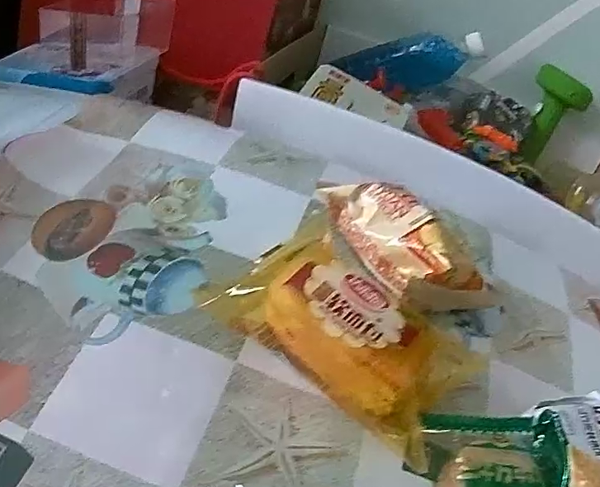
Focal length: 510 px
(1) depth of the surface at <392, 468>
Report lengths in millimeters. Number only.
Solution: 191
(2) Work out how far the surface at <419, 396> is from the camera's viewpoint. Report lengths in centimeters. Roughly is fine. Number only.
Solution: 19
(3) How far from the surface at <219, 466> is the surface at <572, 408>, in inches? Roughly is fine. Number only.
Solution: 7
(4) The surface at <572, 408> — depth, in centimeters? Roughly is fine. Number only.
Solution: 21
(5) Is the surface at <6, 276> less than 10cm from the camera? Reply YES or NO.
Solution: NO
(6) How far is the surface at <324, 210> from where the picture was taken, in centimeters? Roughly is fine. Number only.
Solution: 31
